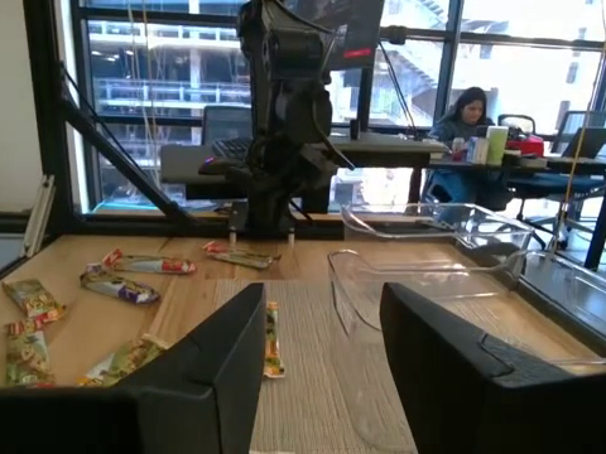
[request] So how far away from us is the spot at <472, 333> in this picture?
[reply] The spot at <472, 333> sits about 7.4 centimetres away.
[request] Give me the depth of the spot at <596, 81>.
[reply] Approximately 352.2 centimetres.
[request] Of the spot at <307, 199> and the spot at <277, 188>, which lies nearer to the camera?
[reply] The spot at <277, 188> sits closer.
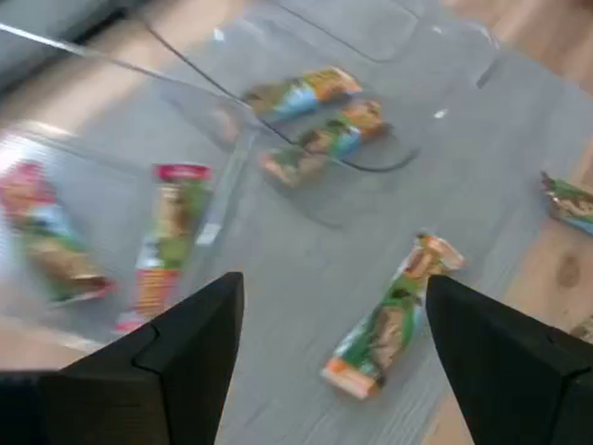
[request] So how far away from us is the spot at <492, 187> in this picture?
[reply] The spot at <492, 187> sits about 36.1 centimetres away.
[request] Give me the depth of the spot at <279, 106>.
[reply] Approximately 34.8 centimetres.
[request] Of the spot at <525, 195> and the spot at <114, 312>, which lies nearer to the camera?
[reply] The spot at <114, 312> sits closer.
